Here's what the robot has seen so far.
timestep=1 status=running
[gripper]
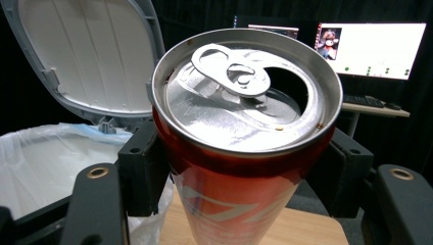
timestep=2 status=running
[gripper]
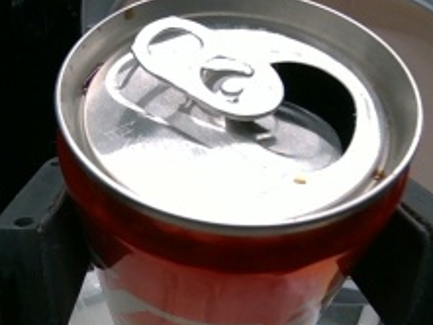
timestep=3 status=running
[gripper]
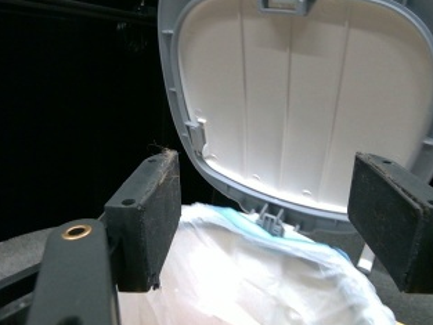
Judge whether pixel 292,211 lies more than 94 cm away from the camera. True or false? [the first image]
False.
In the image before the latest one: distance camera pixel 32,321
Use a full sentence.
The distance between the lens and pixel 32,321 is 7.2 cm.
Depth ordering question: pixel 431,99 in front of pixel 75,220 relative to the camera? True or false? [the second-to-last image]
False.
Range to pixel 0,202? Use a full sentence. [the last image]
From the lens, pixel 0,202 is about 119.0 cm away.
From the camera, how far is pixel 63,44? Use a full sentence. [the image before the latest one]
Judging by eye, pixel 63,44 is 133.9 cm from the camera.
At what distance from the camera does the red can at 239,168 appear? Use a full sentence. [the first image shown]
The camera depth at the red can at 239,168 is 6.2 cm.
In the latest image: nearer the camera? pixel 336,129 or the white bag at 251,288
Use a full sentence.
Out of pixel 336,129 and the white bag at 251,288, closest to the camera is pixel 336,129.
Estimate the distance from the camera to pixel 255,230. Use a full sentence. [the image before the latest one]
The estimated depth of pixel 255,230 from the camera is 6.1 cm.
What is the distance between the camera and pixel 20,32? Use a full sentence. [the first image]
Pixel 20,32 lies at roughly 26.1 cm from the camera.
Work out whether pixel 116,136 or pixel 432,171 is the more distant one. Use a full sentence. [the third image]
Between pixel 432,171 and pixel 116,136, the one that lies farther from the camera is pixel 116,136.
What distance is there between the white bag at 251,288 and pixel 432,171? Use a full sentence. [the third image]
The real-world distance between the white bag at 251,288 and pixel 432,171 is approximately 16.8 cm.
